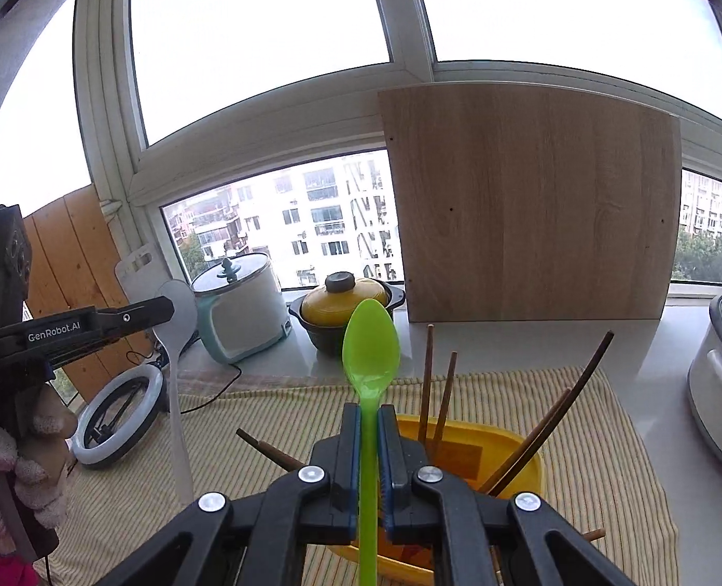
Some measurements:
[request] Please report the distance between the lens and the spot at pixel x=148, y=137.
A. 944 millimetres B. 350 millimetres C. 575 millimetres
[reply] C
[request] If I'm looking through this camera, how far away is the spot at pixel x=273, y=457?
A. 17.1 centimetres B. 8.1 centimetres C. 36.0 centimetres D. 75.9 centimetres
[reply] A
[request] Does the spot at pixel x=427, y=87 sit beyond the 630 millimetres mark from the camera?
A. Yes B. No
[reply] B
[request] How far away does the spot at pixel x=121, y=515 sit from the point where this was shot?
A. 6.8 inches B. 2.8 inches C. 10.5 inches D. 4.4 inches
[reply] C
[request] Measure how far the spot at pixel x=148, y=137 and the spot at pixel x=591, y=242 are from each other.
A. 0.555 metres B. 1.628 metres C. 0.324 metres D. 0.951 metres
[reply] D
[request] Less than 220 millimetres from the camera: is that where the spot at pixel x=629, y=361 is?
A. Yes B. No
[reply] B
